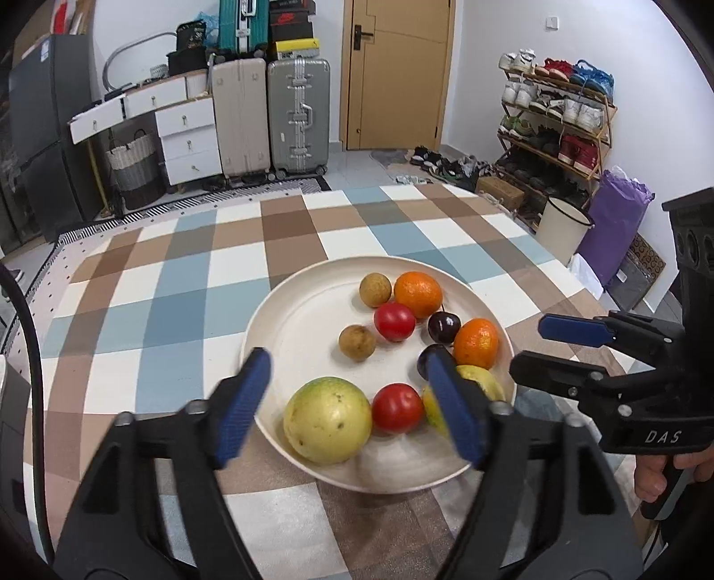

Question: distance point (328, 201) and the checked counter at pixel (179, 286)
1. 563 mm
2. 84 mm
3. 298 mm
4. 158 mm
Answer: 3. 298 mm

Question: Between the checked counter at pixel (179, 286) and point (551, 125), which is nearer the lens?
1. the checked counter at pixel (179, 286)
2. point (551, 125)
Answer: 1. the checked counter at pixel (179, 286)

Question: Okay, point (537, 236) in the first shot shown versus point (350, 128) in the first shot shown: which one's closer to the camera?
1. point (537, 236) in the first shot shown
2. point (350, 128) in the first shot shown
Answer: 1. point (537, 236) in the first shot shown

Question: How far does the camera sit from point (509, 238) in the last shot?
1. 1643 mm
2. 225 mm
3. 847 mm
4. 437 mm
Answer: 4. 437 mm

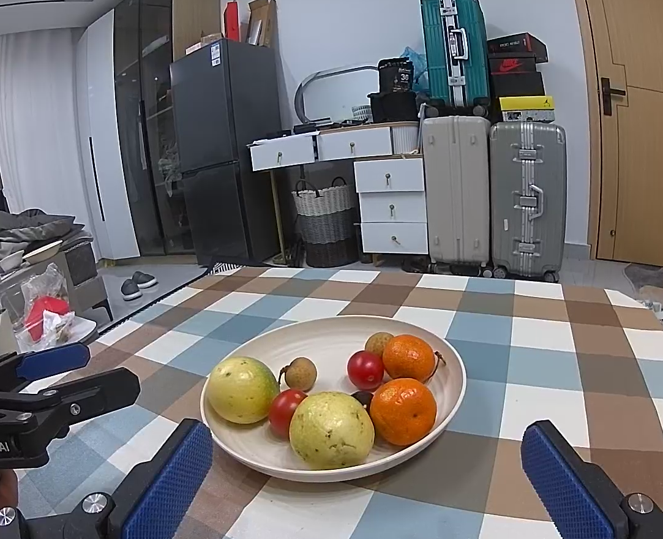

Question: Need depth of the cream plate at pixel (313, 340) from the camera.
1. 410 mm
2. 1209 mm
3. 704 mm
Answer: 1. 410 mm

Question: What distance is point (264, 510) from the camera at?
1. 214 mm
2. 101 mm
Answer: 1. 214 mm

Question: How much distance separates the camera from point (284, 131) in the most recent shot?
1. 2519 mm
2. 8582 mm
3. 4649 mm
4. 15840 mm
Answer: 1. 2519 mm

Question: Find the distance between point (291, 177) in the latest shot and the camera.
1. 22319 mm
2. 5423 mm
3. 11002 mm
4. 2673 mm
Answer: 4. 2673 mm

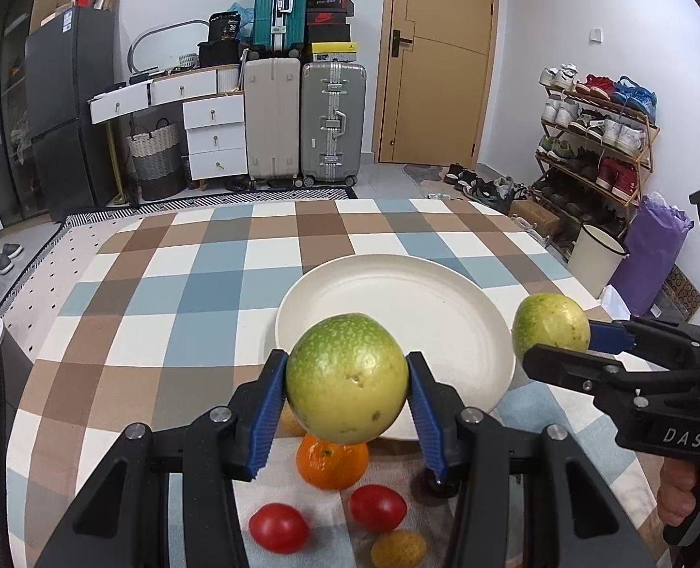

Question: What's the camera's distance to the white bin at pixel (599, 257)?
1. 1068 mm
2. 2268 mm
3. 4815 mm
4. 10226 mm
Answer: 1. 1068 mm

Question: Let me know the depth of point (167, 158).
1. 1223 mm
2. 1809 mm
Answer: 2. 1809 mm

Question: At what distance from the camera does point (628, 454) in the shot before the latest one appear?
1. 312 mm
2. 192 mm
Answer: 2. 192 mm

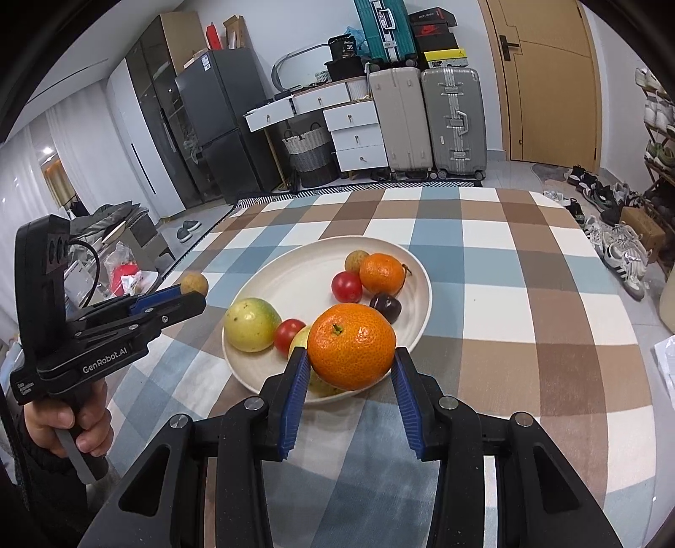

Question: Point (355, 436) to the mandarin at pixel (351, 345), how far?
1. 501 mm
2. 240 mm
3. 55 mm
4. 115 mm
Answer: 4. 115 mm

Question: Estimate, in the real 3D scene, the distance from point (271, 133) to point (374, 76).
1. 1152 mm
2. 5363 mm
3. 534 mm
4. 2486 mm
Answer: 1. 1152 mm

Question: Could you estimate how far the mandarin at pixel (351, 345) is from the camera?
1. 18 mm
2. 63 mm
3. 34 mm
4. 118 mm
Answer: 4. 118 mm

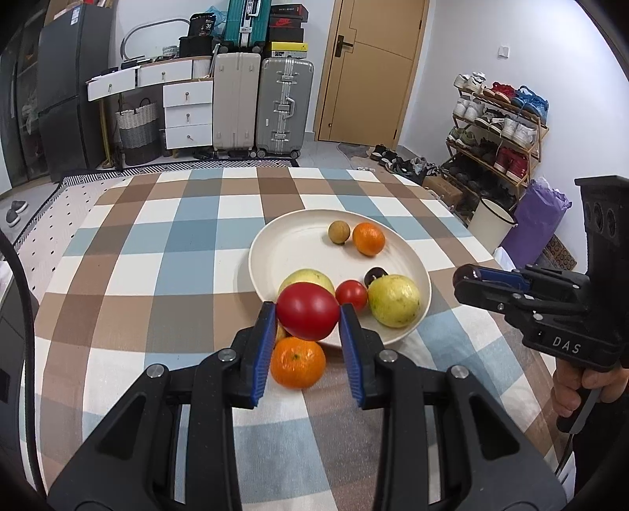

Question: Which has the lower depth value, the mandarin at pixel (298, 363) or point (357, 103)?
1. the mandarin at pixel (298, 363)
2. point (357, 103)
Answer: 1. the mandarin at pixel (298, 363)

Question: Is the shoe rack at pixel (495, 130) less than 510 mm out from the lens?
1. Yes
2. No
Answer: 2. No

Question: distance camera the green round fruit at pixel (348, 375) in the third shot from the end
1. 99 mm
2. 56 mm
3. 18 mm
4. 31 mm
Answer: 1. 99 mm

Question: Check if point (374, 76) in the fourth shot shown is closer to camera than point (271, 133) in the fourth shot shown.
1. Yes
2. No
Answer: 1. Yes

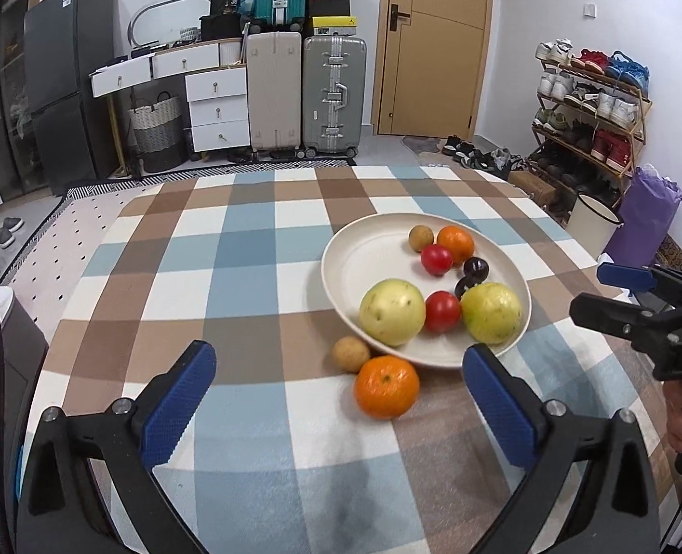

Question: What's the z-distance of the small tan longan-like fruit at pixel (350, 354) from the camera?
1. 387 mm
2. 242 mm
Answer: 2. 242 mm

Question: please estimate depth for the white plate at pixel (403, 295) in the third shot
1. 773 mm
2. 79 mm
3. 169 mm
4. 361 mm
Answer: 4. 361 mm

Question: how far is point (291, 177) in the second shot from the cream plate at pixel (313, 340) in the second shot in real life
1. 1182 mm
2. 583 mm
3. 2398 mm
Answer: 3. 2398 mm

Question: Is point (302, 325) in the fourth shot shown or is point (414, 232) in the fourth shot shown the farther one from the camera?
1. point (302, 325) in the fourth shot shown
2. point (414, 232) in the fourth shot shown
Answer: 2. point (414, 232) in the fourth shot shown

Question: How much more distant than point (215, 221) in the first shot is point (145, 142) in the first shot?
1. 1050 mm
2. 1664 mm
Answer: 1. 1050 mm

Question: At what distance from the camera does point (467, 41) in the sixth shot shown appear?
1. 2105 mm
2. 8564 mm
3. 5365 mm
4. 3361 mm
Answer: 1. 2105 mm

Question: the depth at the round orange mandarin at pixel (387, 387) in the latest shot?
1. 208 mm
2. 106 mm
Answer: 1. 208 mm

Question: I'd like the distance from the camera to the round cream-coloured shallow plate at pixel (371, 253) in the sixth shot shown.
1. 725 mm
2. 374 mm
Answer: 2. 374 mm

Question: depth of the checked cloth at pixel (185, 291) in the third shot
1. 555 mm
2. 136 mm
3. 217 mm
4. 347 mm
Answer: 4. 347 mm

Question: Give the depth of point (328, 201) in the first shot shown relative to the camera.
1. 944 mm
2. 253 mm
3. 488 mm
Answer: 3. 488 mm

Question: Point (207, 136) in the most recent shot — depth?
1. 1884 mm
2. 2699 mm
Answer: 1. 1884 mm

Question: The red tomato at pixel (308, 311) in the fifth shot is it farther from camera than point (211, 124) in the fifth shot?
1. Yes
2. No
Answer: 2. No

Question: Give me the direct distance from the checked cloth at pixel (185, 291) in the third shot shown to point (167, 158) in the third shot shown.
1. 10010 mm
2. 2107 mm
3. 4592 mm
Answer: 2. 2107 mm

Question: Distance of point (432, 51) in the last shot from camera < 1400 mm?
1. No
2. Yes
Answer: 1. No

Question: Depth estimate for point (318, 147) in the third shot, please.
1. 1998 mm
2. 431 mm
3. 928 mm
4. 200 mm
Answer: 1. 1998 mm

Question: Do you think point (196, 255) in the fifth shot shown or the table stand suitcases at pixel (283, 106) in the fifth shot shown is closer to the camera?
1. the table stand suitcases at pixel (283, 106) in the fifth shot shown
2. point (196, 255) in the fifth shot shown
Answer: 2. point (196, 255) in the fifth shot shown

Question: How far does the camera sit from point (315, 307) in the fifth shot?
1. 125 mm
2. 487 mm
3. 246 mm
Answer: 1. 125 mm

